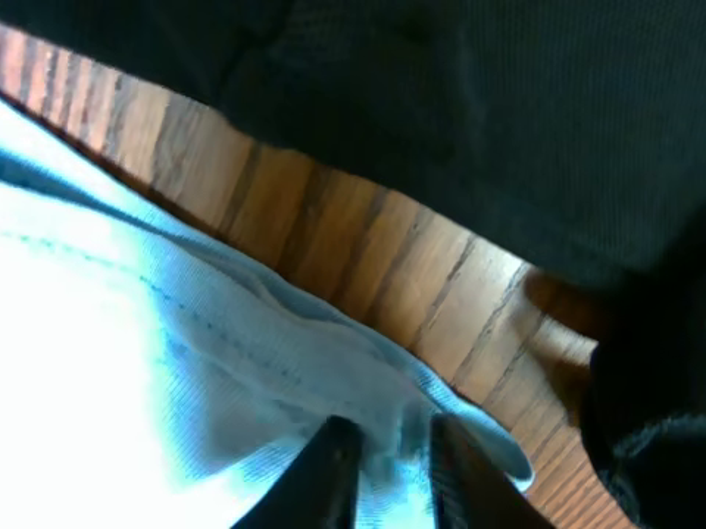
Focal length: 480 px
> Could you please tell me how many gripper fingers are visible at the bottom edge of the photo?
Two gripper fingers.
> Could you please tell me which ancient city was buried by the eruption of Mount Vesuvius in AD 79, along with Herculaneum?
The Roman city of Pompeii was buried by that eruption.
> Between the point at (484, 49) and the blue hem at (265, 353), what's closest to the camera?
Closer: the point at (484, 49)
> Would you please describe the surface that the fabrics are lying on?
They are lying on a brown wooden surface with a visible dark grain.
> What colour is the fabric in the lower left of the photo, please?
The fabric in the lower left is light blue, looking white where the light is brightest.
